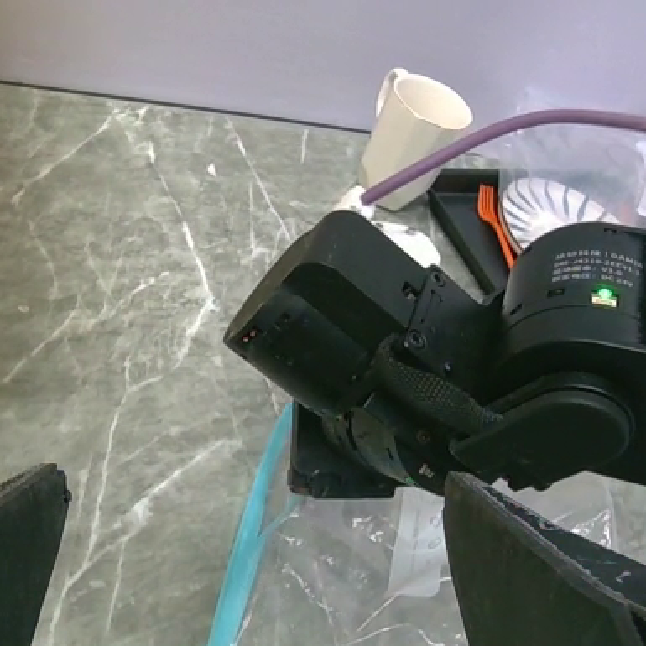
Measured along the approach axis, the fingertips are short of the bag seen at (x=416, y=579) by 12.3 centimeters.
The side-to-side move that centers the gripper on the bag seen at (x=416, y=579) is 10.2 centimeters to the right.
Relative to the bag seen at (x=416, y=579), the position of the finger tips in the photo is higher.
